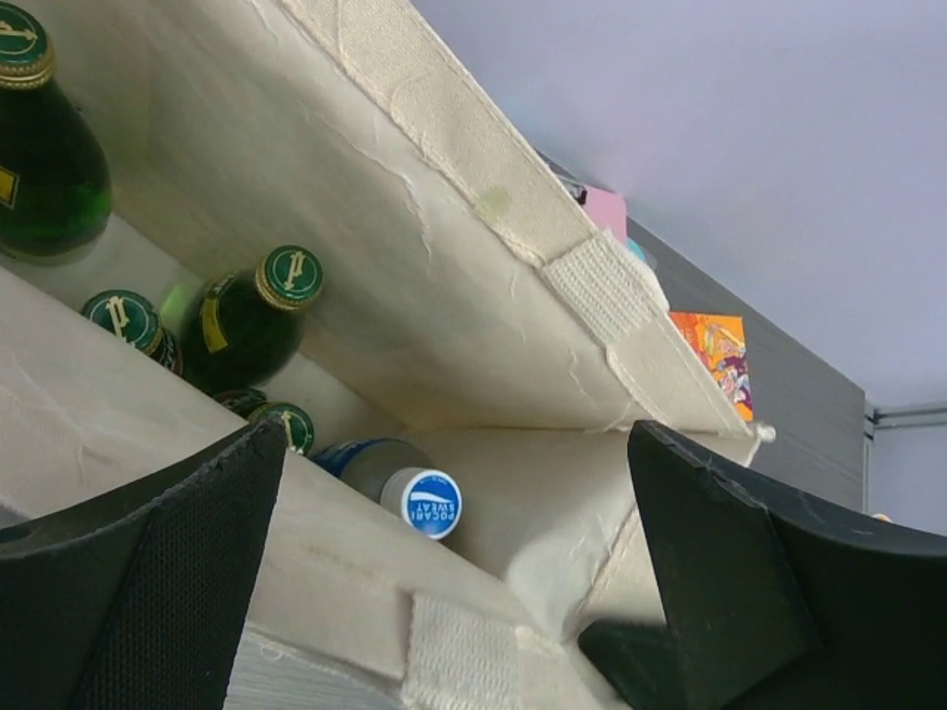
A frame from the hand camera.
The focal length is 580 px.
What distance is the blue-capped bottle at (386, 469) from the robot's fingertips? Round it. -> The blue-capped bottle at (386, 469) is 5 in away.
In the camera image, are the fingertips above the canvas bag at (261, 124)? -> No.
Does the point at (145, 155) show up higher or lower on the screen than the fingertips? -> In the photo, the point at (145, 155) appears higher than the fingertips.
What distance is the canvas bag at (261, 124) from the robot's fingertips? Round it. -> The canvas bag at (261, 124) is 6 in away.
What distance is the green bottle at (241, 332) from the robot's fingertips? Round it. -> The green bottle at (241, 332) is 7 in away.
